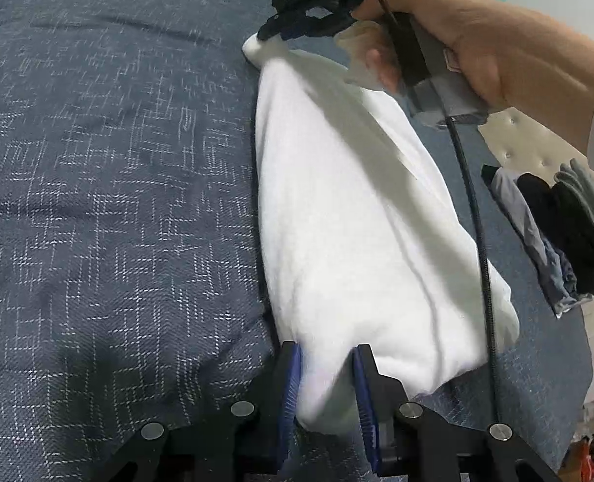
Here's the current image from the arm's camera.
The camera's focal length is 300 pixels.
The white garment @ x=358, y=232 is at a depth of 16.7 cm.
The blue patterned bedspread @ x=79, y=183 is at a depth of 12.3 cm.
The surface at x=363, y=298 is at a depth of 14.1 cm.
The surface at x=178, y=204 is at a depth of 15.3 cm.
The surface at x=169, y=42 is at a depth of 21.2 cm.
